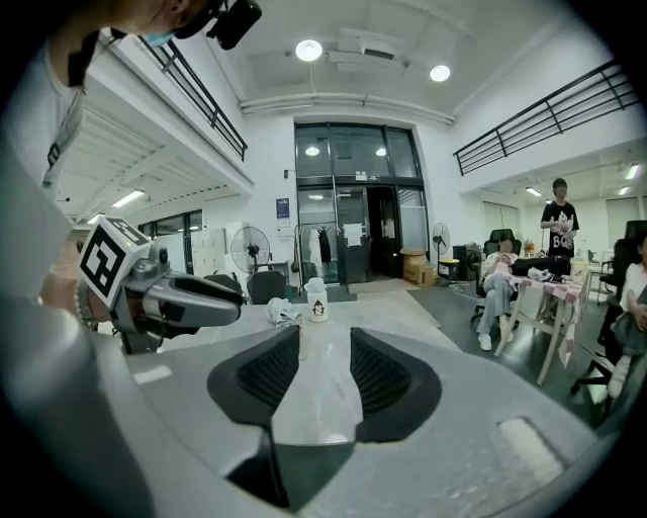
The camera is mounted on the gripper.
Nearer to camera: point x=398, y=259, or point x=423, y=299? -> Point x=423, y=299
Quick one: point x=257, y=249 or point x=453, y=209, which is farther out from the camera? -> Point x=453, y=209
Between point x=437, y=230 and point x=402, y=233, what's the distance? Report lengths in centimeters. No need to be exact. Don't use digits. -> Eighty-eight centimetres
Give the depth of point x=437, y=230 relative to the camera. Report lengths in centimeters. No need to be exact. Don't use digits. -> Three hundred twenty-four centimetres
Is it point x=313, y=232 or point x=402, y=233 that's closer to the camera? -> Point x=313, y=232
